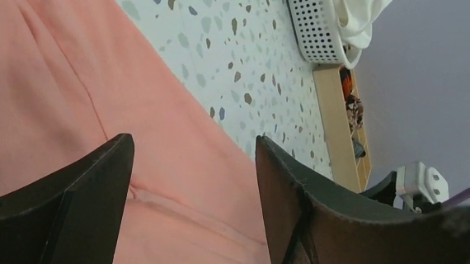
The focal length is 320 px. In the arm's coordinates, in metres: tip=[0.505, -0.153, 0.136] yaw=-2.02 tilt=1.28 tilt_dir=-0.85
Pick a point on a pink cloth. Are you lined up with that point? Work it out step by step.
Pink cloth: at (51, 73)
Spot straight below the gripper: (59, 149)
Gap right in the picture ≈ -0.010 m
Gap up in the picture ≈ 0.052 m
Picture right, in the arm's axes = (cos(yaw), sin(yaw)) = (cos(-2.02), sin(-2.02)) = (-0.434, -0.901)
Picture up, in the arm's axes = (-sin(yaw), cos(yaw)) = (0.901, -0.434)
Move = gap right × picture right + gap up × picture up = -0.010 × (-0.434, -0.901) + 0.052 × (0.901, -0.434) = (0.051, -0.014) m
New position = tip + move = (0.505, -0.153) + (0.051, -0.014) = (0.556, -0.167) m
Distance to move = √(0.051² + (-0.014)²) = 0.053 m
Lined up (within 0.02 m)? 0.053 ≥ 0.02, so no
